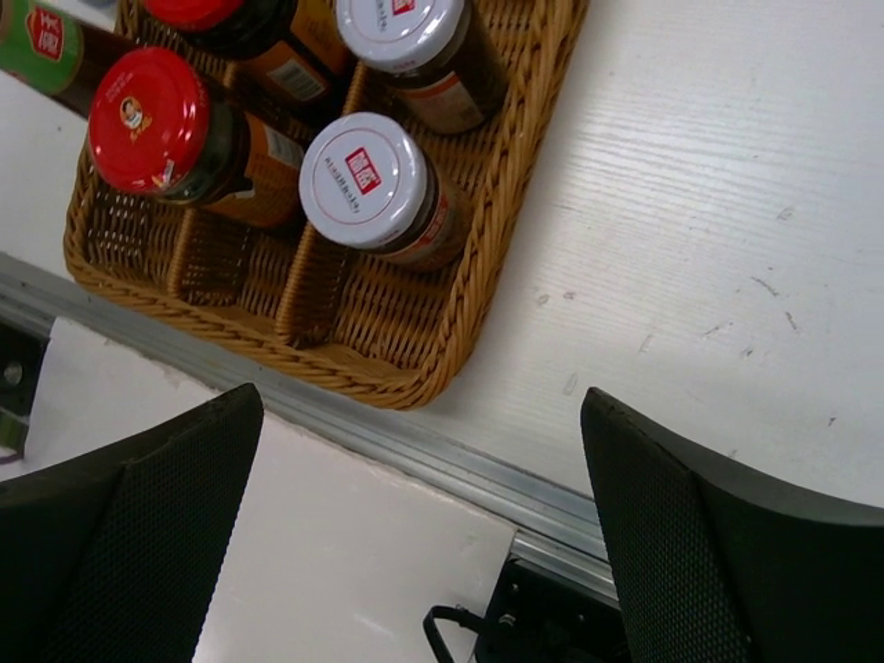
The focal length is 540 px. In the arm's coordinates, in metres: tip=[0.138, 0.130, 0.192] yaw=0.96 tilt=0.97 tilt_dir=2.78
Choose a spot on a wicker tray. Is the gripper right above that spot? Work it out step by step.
Wicker tray: pixel (381, 334)
Spot straight below the gripper: (535, 380)
Error right in the image ≈ -0.097 m
Error up in the image ≈ 0.027 m
Image right, in the arm's axes = (cos(yaw), sin(yaw)) = (cos(0.96), sin(0.96)) = (0.574, 0.819)
Image up, in the arm's axes = (-sin(yaw), cos(yaw)) = (-0.819, 0.574)
Move = error right × image right + error up × image up = -0.097 × (0.574, 0.819) + 0.027 × (-0.819, 0.574) = (-0.078, -0.064) m
Goal = tip + move = (0.138, 0.130) + (-0.078, -0.064) = (0.060, 0.066) m
Length of the move = √((-0.078)² + (-0.064)²) = 0.101 m
Lined up (within 0.02 m)? 0.101 ≥ 0.02, so no
